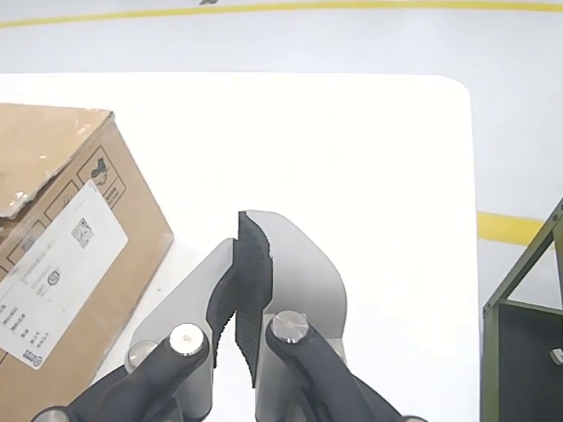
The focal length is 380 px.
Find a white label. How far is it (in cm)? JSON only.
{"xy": [27, 314], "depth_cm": 26.5}
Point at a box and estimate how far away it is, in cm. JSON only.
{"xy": [24, 242], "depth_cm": 25.1}
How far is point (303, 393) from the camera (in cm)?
8.0
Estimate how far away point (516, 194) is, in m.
1.095
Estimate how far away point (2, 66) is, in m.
2.236
